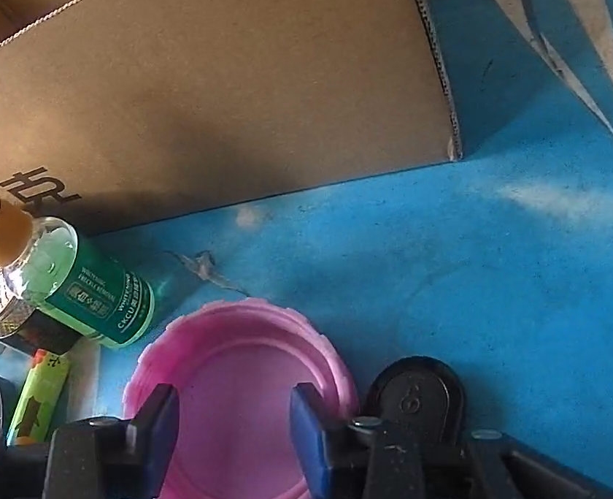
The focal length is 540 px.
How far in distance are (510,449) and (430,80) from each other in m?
0.123

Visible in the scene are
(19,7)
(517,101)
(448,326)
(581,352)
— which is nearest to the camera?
(581,352)

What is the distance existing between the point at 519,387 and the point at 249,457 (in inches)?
3.32

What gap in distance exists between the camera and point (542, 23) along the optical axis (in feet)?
0.733

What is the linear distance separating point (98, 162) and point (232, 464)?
0.132 meters

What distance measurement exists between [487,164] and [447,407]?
0.351 feet

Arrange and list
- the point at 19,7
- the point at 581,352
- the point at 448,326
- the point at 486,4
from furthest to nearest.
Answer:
the point at 19,7, the point at 486,4, the point at 448,326, the point at 581,352

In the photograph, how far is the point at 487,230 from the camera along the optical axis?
0.187 metres

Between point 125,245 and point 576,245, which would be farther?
point 125,245

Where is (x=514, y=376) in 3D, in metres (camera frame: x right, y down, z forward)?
(0.066, 0.038, 0.160)

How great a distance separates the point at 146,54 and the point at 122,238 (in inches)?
4.50

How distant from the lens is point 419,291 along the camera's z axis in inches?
7.31

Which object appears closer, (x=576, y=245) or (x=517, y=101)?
(x=576, y=245)

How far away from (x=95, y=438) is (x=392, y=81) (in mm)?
138

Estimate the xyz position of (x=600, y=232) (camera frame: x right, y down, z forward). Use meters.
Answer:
(0.102, -0.007, 0.170)

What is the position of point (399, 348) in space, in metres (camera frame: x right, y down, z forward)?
(0.031, 0.032, 0.178)

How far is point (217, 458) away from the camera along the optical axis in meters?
0.142

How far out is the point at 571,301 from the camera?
0.537ft

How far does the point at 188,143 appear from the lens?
20.0 centimetres

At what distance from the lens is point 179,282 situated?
0.226 m

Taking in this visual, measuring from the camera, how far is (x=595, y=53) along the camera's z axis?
205 mm

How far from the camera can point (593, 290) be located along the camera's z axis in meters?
0.162

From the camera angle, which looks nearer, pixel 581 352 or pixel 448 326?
pixel 581 352
